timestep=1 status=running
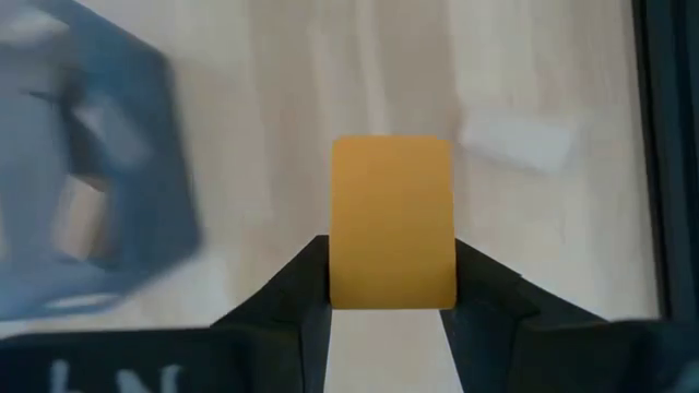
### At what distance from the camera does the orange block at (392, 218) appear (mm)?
87 mm.

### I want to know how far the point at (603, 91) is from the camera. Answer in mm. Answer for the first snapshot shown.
Its depth is about 204 mm.

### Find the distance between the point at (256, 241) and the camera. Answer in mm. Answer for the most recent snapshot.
Its depth is about 270 mm.

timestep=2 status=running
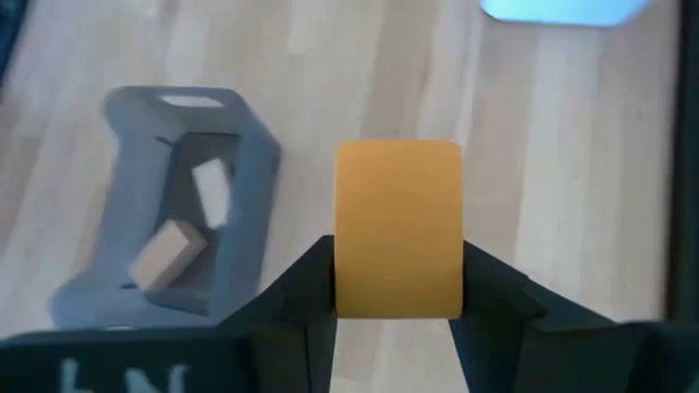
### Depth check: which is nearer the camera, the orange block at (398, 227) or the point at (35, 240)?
The orange block at (398, 227), it seems.

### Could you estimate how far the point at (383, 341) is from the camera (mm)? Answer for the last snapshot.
Estimated at 283 mm.

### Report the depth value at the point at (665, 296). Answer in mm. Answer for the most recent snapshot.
The point at (665, 296) sits about 248 mm away.

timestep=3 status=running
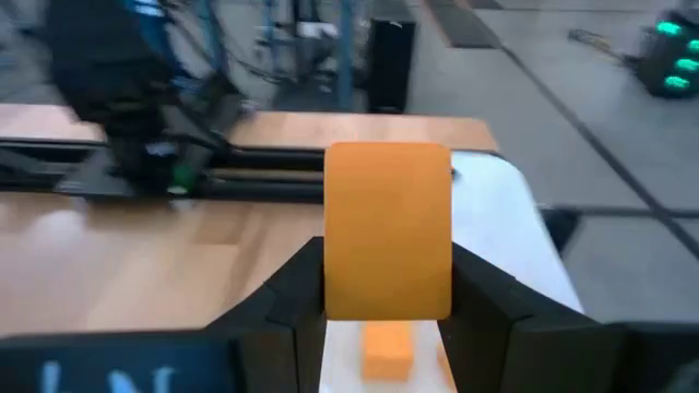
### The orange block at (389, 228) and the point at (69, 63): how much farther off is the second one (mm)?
Approximately 176 mm.

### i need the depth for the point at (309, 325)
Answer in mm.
Around 69 mm.

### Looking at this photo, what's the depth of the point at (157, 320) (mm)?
Looks like 263 mm.

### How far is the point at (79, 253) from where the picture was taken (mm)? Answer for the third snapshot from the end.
275 mm or so.

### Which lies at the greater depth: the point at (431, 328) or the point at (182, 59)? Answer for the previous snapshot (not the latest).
The point at (182, 59), by depth.

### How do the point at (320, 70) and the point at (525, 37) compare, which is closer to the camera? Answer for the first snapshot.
Closer: the point at (525, 37)

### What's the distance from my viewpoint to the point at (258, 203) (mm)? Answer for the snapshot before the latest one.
The camera is 294 mm from the point at (258, 203).

